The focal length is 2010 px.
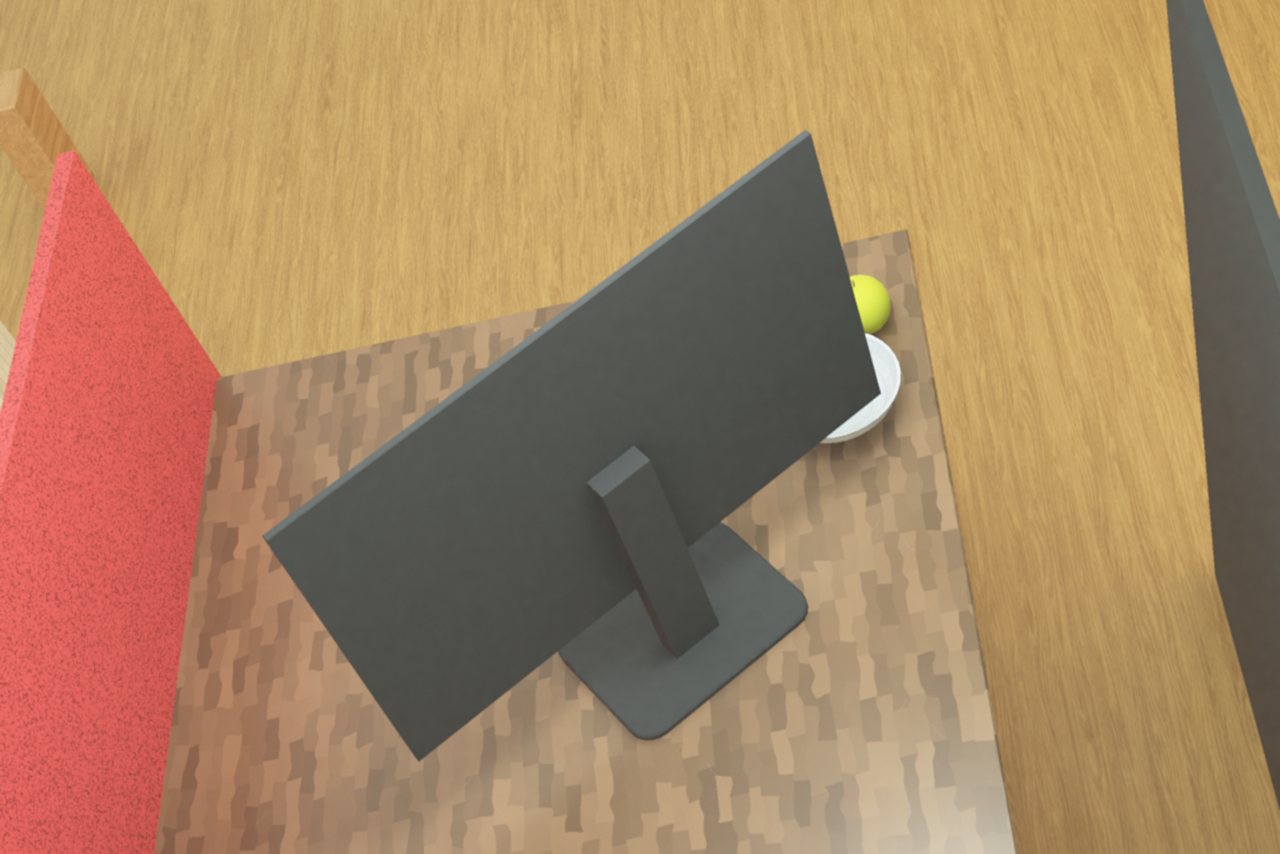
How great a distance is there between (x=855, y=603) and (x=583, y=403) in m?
0.40

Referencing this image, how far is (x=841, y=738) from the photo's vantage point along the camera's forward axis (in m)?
1.89

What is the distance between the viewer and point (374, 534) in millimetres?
1675

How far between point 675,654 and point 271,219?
213.2cm

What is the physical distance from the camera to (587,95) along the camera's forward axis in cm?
385.9

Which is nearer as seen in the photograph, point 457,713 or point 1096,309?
point 457,713

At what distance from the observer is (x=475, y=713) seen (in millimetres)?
1882

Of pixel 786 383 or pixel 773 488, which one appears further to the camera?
pixel 773 488

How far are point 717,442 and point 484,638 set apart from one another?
283 millimetres

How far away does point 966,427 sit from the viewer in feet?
10.23

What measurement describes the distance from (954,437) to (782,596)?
46.29 inches

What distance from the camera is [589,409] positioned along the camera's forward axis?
1.75m

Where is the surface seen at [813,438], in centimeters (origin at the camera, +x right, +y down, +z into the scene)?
(17.0, 1.1, 197.1)

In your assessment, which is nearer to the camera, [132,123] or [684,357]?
[684,357]

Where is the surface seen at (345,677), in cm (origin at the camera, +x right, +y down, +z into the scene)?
(-30.6, 26.0, 209.2)

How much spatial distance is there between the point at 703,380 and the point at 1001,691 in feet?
3.80

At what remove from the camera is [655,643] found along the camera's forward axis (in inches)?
78.85

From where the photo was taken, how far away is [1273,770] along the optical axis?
2.57m

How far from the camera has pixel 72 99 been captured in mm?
4302

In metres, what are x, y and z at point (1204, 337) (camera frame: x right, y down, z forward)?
(0.658, -0.104, 2.346)

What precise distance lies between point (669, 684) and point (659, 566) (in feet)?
0.48

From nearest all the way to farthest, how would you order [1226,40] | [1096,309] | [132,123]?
[1096,309]
[1226,40]
[132,123]

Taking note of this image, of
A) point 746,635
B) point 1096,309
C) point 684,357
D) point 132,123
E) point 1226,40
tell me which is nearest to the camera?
point 684,357
